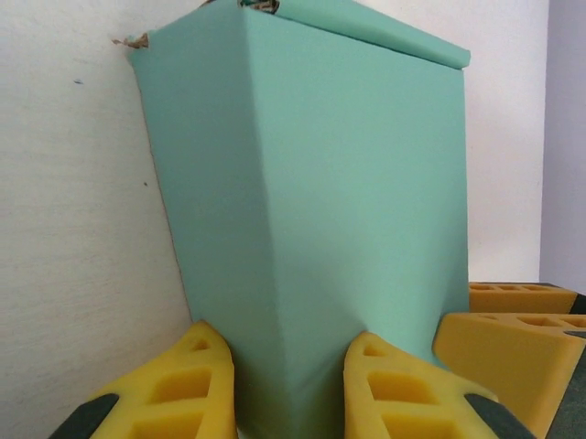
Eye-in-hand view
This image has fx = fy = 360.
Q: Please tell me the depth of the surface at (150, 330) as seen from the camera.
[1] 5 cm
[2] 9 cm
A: 2
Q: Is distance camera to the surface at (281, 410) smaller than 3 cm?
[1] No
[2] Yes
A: 1
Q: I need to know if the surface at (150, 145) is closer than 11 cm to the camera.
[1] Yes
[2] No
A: 1
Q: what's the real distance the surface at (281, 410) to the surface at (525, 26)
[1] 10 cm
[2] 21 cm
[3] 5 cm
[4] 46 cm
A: 4
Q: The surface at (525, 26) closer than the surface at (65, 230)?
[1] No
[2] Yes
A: 1
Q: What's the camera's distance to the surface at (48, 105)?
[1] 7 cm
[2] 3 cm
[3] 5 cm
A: 1
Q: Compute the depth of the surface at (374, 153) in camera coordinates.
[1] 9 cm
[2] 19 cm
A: 1
